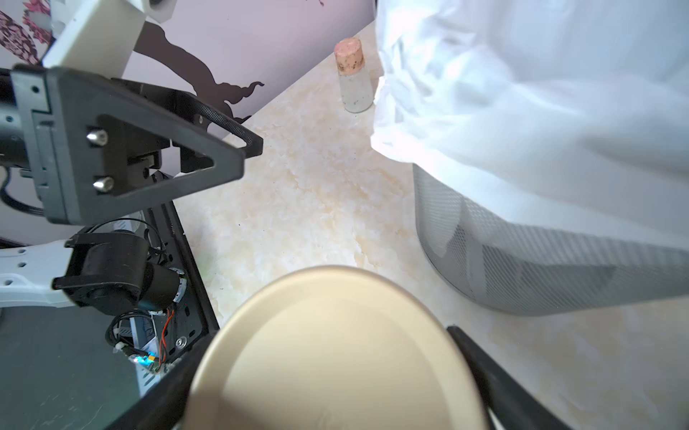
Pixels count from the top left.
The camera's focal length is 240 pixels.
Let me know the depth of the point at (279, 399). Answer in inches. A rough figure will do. 3 inches
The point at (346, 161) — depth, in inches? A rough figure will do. 18 inches
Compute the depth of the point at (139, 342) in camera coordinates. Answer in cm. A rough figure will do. 39 centimeters
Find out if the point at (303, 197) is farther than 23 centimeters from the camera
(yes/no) yes
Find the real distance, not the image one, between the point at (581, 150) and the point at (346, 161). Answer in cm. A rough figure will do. 39 centimeters
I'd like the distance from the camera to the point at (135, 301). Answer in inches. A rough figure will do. 13 inches
